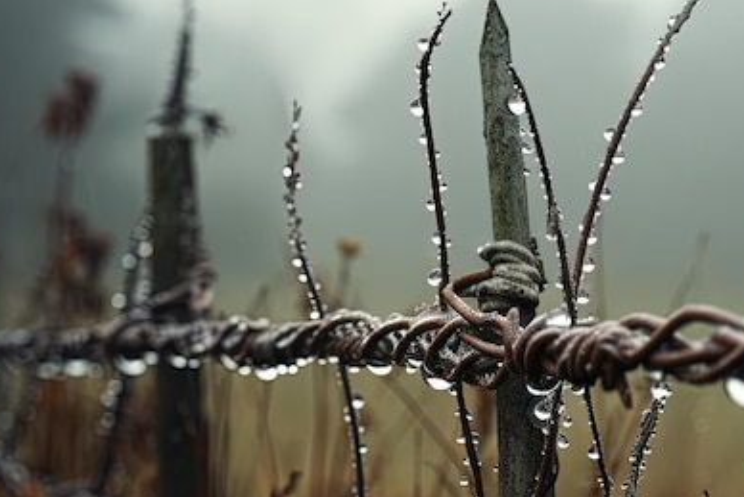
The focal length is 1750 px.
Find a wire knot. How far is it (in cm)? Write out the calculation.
Pixel: (509, 279)
Endpoints: (484, 311), (534, 242)
Apparent size = √((534 − 484)² + (311 − 242)²) = 85 px
Physical size ≈ 5.4 cm
Depth = focal length × physical size / apparent size = 1750 × 5.4 / 85 = 111.2 cm
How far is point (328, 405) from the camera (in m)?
2.019
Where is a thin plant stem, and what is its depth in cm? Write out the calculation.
Pixel: (432, 148)
Endpoints: (440, 290), (443, 6)
Apparent size = √((443 − 440)² + (290 − 6)²) = 284 px
Physical size ≈ 18.3 cm
Depth = focal length × physical size / apparent size = 1750 × 18.3 / 284 = 112.8 cm
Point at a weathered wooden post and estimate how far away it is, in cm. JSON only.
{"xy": [171, 377], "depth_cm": 187.7}
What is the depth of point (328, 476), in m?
1.999
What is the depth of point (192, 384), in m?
1.887
